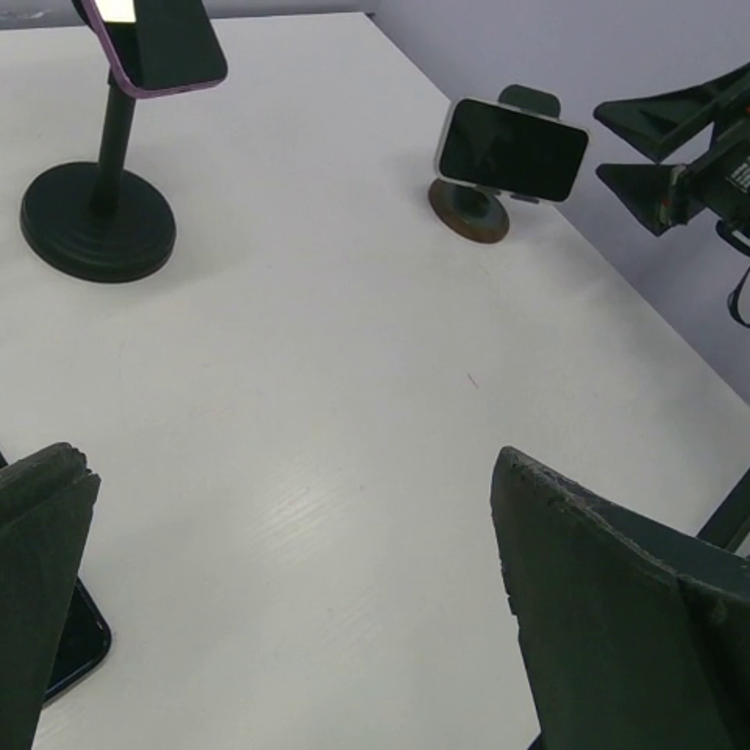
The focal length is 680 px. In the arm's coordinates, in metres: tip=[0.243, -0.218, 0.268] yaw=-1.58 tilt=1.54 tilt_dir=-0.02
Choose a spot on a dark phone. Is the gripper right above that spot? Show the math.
Dark phone: at (155, 32)
Going straight down, the gripper lands at: (123, 701)
Gap right in the image ≈ -0.061 m (measured parallel to the ground, though from here the point appears right of the landing spot)
Gap up in the image ≈ 0.273 m
Image right, in the arm's axes = (cos(yaw), sin(yaw)) = (cos(-1.58), sin(-1.58)) = (-0.009, -1.000)
Image up, in the arm's axes = (-sin(yaw), cos(yaw)) = (1.000, -0.009)
Move = gap right * image right + gap up * image up = -0.061 * (-0.009, -1.000) + 0.273 * (1.000, -0.009) = (0.274, 0.059) m
Goal = tip + move = (0.243, -0.218) + (0.274, 0.059) = (0.517, -0.159) m
Length of the move = sqrt(0.274^2 + 0.059^2) = 0.280 m
Lined up (within 0.02 m)? 0.280 >= 0.02, so no
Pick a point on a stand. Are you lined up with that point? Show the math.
Stand: at (94, 214)
Going straight down, the gripper lands at: (123, 701)
Gap right in the image ≈ -0.081 m
Gap up in the image ≈ 0.316 m
Image right, in the arm's axes = (cos(yaw), sin(yaw)) = (cos(-1.58), sin(-1.58)) = (-0.009, -1.000)
Image up, in the arm's axes = (-sin(yaw), cos(yaw)) = (1.000, -0.009)
Move = gap right * image right + gap up * image up = -0.081 * (-0.009, -1.000) + 0.316 * (1.000, -0.009) = (0.317, 0.078) m
Goal = tip + move = (0.243, -0.218) + (0.317, 0.078) = (0.560, -0.140) m
Length of the move = sqrt(0.317^2 + 0.078^2) = 0.326 m
Lined up (within 0.02 m)? 0.326 >= 0.02, so no
